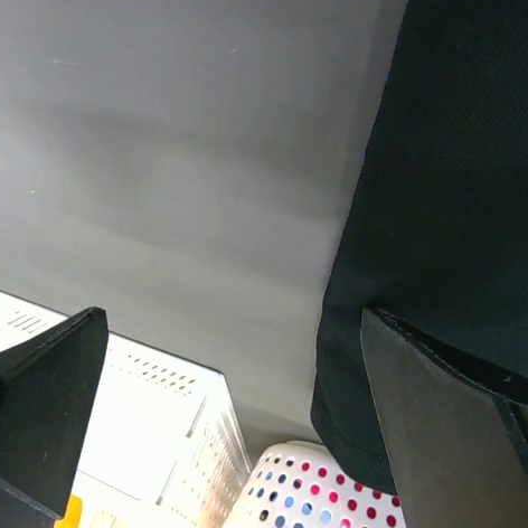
**Question:** Say right or left: which way should the black cloth at (461, 242) move to be centred horizontally in this photo?
**Answer:** Left

**Question:** Which lateral direction should the white basket at (162, 461) be displaced in so that it is horizontally centred in the frame, the camera remaining stationary?
**Answer:** Right

**Question:** To reach where the white basket at (162, 461) sits, must the black cloth at (461, 242) move closer to the camera or farther from the camera?
**Answer:** Farther

**Question:** Up or down: where is the black cloth at (461, 242) in the image relative to the white basket at (162, 461)?
**Answer:** Up

